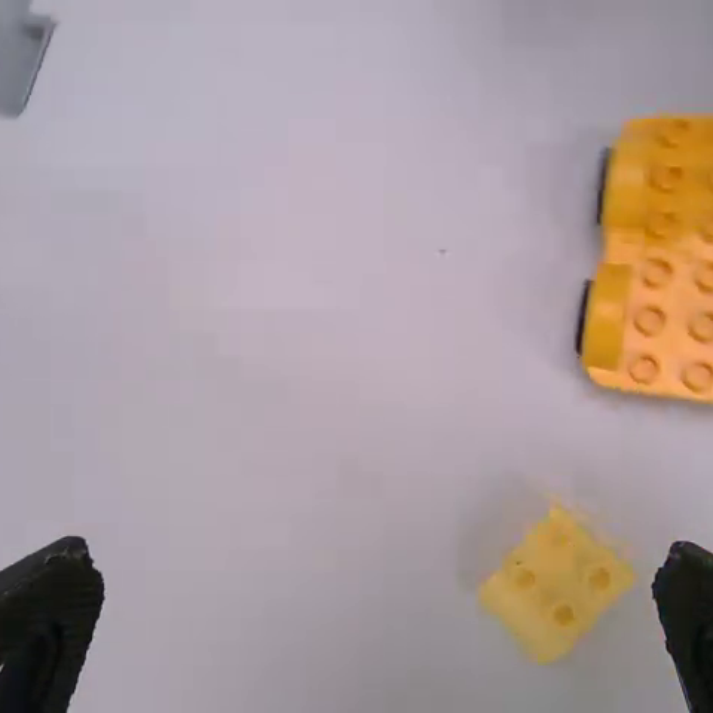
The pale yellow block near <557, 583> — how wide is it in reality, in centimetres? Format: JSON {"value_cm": 4}
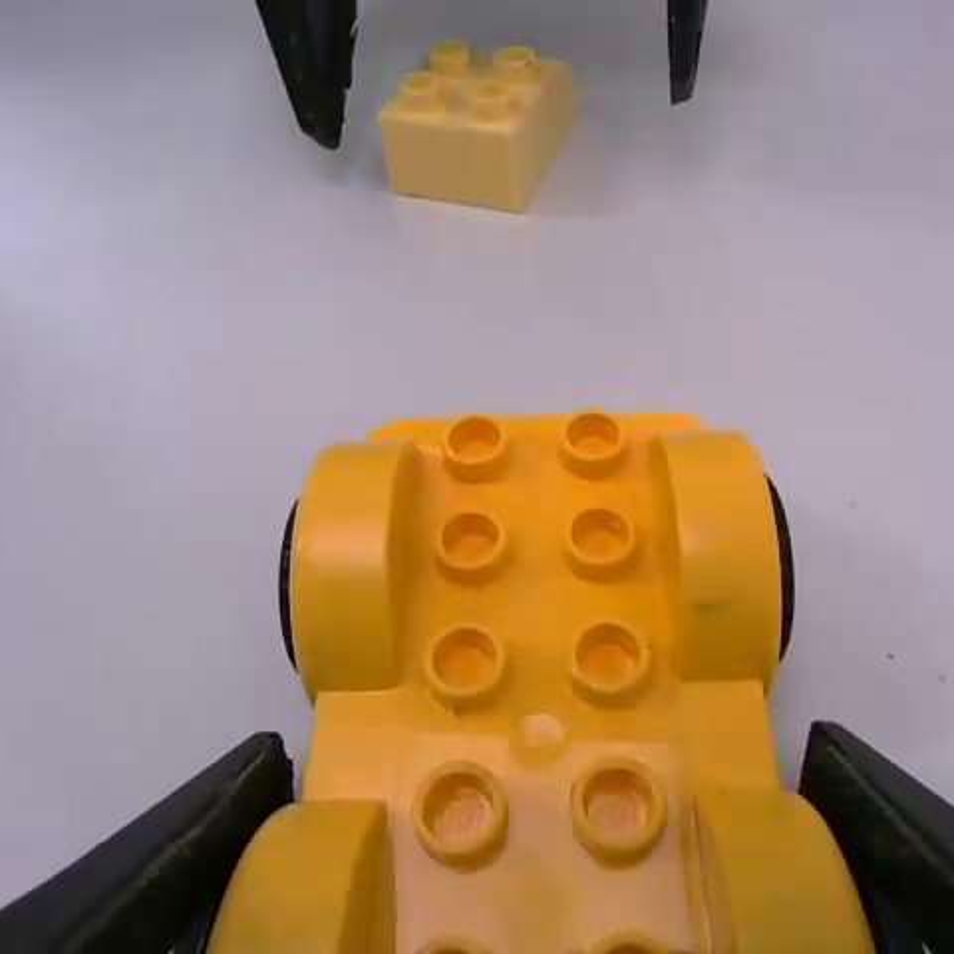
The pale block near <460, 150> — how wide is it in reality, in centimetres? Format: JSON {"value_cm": 4}
